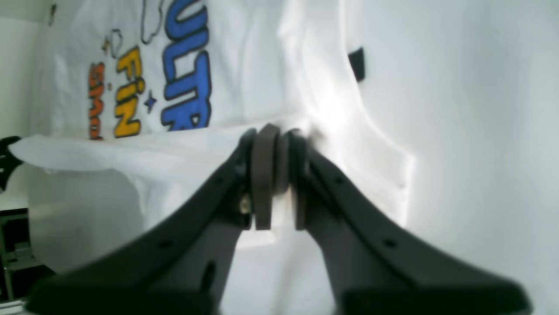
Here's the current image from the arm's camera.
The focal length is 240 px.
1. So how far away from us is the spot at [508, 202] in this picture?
About 10.3 centimeters.
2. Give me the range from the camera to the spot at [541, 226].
About 9.7 centimeters.
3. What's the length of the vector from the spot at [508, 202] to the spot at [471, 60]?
About 6.6 centimeters.
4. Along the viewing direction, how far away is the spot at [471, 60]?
About 11.1 centimeters.
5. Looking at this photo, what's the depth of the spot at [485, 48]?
About 10.8 centimeters.
